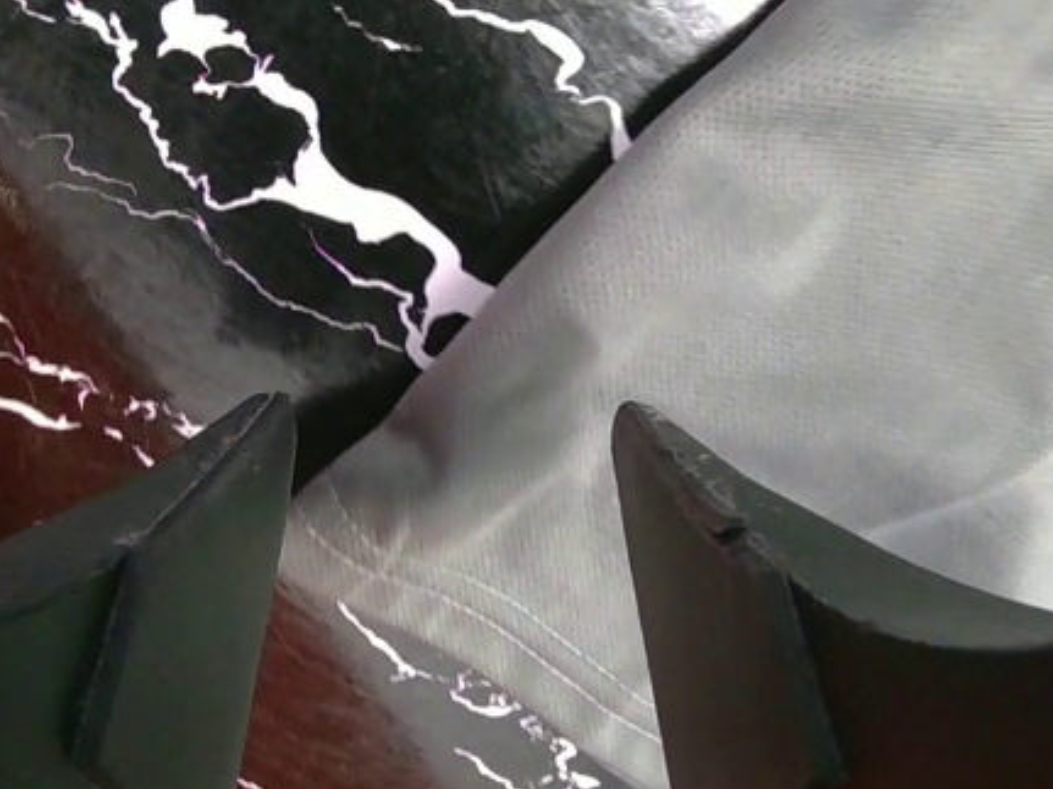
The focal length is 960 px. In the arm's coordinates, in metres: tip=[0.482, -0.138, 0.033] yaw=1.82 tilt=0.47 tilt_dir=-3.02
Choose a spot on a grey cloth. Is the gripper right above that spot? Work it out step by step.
Grey cloth: at (919, 257)
Spot straight below the gripper: (449, 389)
Error right in the image: about 0.078 m
Error up in the image: about 0.022 m
Image right, in the arm's axes = (cos(yaw), sin(yaw)) = (cos(1.82), sin(1.82)) = (-0.247, 0.969)
Image up, in the arm's axes = (-sin(yaw), cos(yaw)) = (-0.969, -0.247)
Move = error right * image right + error up * image up = 0.078 * (-0.247, 0.969) + 0.022 * (-0.969, -0.247) = (-0.041, 0.070) m
Target = tip + move = (0.482, -0.138) + (-0.041, 0.070) = (0.441, -0.068) m
Distance to move = sqrt((-0.041)^2 + 0.070^2) = 0.081 m
Lined up (within 0.02 m)? 0.081 >= 0.02, so no
